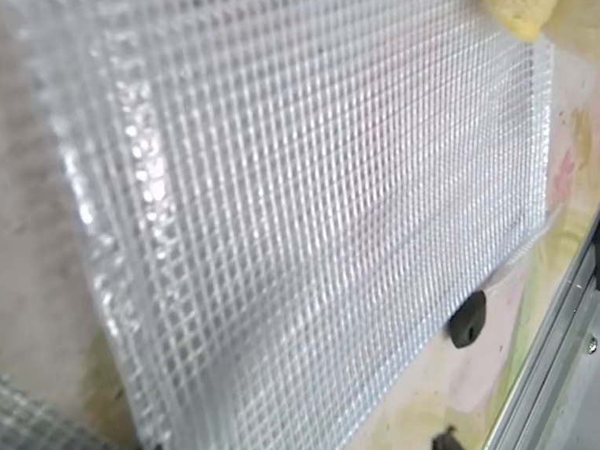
Input: Give the depth of the surface at column 333, row 262 relative to the camera. Give it in inches. Return JSON.
Output: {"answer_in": 4.8}
Input: is the surface at column 270, row 133 further away than 9 inches from cam
Return JSON.
Output: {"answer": false}
Input: Along the viewing direction, how far away is the surface at column 287, row 160 (inches)? Return JSON.
Output: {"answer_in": 3.9}
Input: Which one is more distant from the lens: the surface at column 7, row 172 or the surface at column 292, row 128? Return JSON.
Output: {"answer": "surface at column 292, row 128"}
Input: I'd like to know the distance between the surface at column 490, row 208 and the surface at column 287, row 160. Give it in inches. Return JSON.
Output: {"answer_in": 3.9}
Input: Quick one: depth of the surface at column 275, row 164 (inches)? Return JSON.
Output: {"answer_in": 3.9}
Input: Give me the range from the camera to the surface at column 490, row 208. Give it in inches. Return JSON.
Output: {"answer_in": 6.9}
